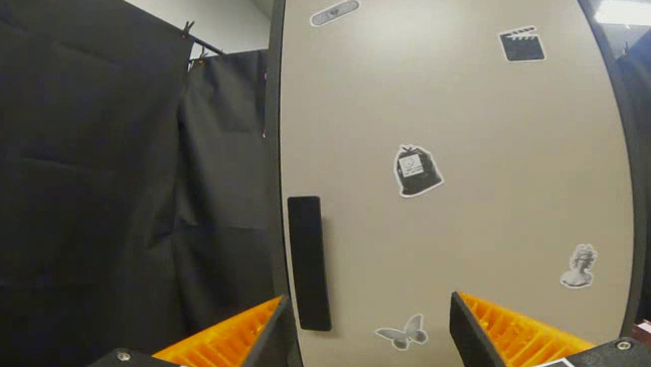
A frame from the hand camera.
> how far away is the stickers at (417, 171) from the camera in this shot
The camera is 0.282 m from the stickers at (417, 171).
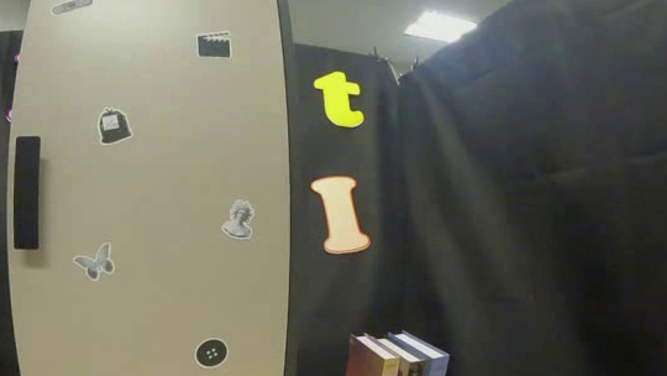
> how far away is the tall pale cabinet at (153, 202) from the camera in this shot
The camera is 0.395 m from the tall pale cabinet at (153, 202).
